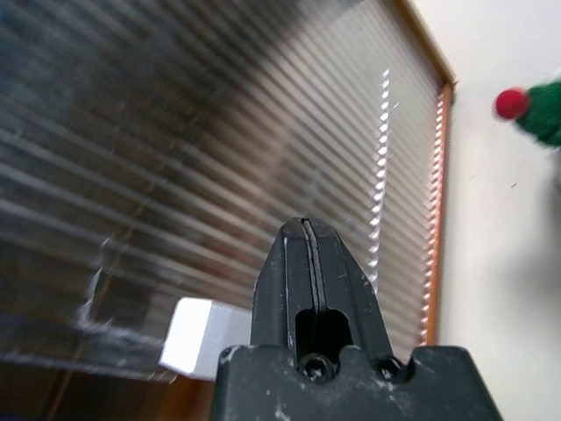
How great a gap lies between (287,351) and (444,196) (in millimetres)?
233

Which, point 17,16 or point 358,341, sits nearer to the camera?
point 358,341

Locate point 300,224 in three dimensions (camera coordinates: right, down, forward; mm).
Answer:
(6, 3, 95)

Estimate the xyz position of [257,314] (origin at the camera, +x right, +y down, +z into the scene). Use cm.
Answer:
(-0.5, 2.1, 7.2)

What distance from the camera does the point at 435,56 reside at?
0.281 metres

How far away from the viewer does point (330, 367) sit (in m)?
0.061

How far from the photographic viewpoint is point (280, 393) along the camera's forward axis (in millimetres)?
54

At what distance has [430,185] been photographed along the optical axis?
25.7 centimetres

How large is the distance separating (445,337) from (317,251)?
176mm

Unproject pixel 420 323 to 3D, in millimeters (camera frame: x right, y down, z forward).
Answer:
(90, 71, 221)

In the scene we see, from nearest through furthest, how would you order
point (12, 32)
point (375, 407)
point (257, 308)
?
1. point (375, 407)
2. point (257, 308)
3. point (12, 32)

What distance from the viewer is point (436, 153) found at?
269 mm

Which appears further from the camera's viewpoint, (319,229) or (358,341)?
(319,229)

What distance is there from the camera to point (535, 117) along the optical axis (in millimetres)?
155

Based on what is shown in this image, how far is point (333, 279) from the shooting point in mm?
76

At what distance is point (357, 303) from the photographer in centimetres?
7.1

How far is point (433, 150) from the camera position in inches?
10.60

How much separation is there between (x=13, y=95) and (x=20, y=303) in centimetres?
5.7

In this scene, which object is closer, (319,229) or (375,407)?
(375,407)

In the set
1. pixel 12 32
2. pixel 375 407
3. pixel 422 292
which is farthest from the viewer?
pixel 422 292

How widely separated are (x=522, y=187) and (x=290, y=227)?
19.9 centimetres
